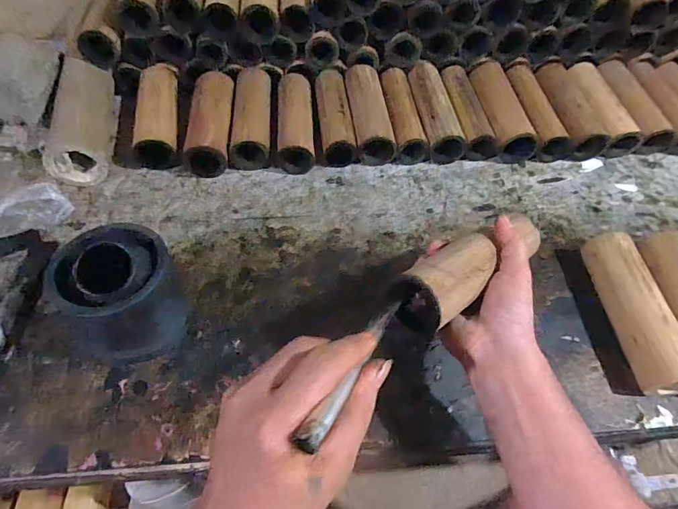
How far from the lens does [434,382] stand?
43.2 centimetres

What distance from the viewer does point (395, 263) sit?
1.687 feet

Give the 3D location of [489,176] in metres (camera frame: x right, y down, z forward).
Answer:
(0.219, -0.114, 0.610)

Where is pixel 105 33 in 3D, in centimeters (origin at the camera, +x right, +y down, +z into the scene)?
(-34.1, -32.1, 60.7)

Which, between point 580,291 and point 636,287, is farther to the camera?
point 580,291

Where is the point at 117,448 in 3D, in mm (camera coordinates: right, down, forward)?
(-202, 176, 380)

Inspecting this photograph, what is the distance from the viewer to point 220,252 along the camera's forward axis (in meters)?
0.51

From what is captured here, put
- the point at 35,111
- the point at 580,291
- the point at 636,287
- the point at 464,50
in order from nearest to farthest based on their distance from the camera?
the point at 636,287
the point at 580,291
the point at 35,111
the point at 464,50

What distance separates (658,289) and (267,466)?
0.45 m

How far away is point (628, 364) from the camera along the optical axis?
17.28 inches

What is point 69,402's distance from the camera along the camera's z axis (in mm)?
401

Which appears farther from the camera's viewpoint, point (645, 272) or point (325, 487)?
point (645, 272)

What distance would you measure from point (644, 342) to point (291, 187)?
451 millimetres

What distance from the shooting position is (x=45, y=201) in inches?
20.36

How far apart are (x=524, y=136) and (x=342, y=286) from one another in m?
0.34

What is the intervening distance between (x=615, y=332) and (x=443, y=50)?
0.48 metres

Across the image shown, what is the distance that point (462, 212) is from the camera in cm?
57.0

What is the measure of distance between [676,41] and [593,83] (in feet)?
0.52

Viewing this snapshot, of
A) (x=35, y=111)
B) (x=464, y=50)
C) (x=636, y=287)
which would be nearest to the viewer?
(x=636, y=287)

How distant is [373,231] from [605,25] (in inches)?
20.24

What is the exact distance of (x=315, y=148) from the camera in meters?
0.60

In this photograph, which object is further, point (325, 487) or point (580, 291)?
point (580, 291)

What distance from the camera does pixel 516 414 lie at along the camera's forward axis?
314 mm
